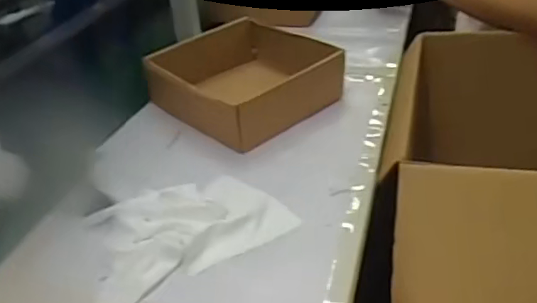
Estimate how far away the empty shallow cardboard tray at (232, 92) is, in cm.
76.8
